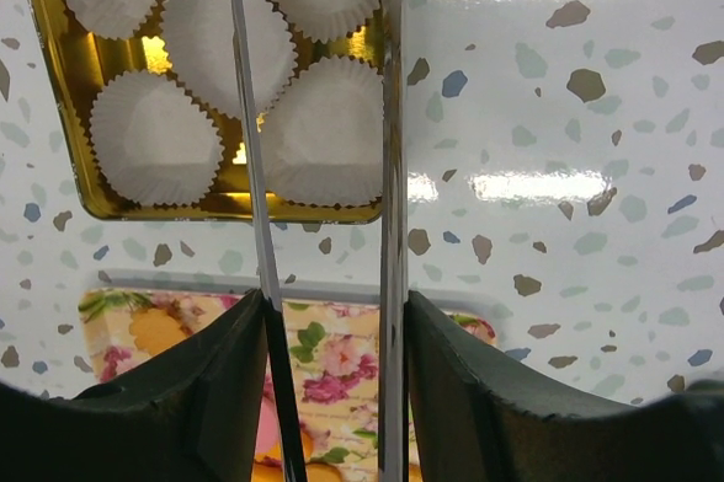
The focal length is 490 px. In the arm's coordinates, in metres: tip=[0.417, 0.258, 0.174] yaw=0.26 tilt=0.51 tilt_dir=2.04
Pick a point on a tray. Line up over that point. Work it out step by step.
Tray: pixel (96, 58)
Spot straight below the gripper: (366, 187)
Offset right in the picture ≈ -0.144 m
Offset up in the picture ≈ 0.069 m
Picture right, in the arm's axes = (cos(yaw), sin(yaw)) = (cos(0.26), sin(0.26)) = (0.966, 0.257)
Picture up, in the arm's axes = (-sin(yaw), cos(yaw)) = (-0.257, 0.966)
Move = offset right * picture right + offset up * picture up = -0.144 * (0.966, 0.257) + 0.069 * (-0.257, 0.966) = (-0.157, 0.030) m
New position = tip + move = (0.417, 0.258) + (-0.157, 0.030) = (0.260, 0.288) m
Distance to move = sqrt((-0.157)^2 + 0.030^2) = 0.160 m
Already lined up (within 0.02 m)? 0.160 >= 0.02, so no
